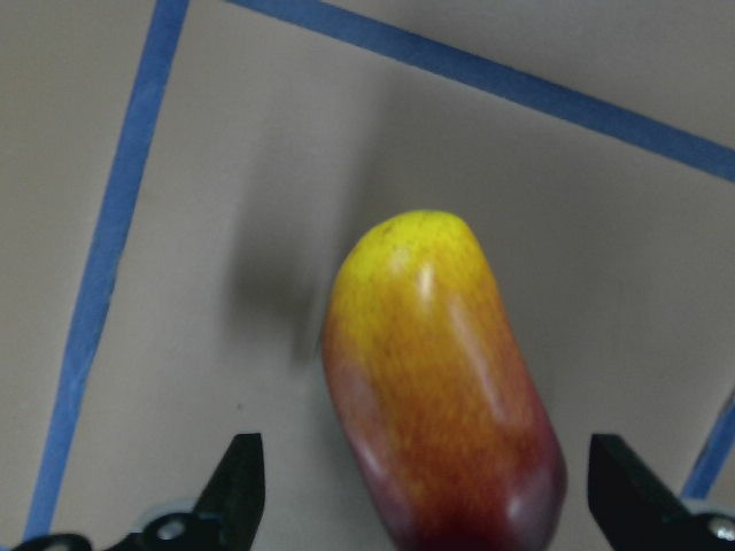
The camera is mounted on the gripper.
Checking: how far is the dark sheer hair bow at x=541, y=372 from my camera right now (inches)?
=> can't see any dark sheer hair bow
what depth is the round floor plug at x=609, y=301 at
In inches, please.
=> no round floor plug in this image
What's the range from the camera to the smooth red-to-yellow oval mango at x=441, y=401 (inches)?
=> 5.9 inches
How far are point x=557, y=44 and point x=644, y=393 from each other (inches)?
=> 5.3 inches
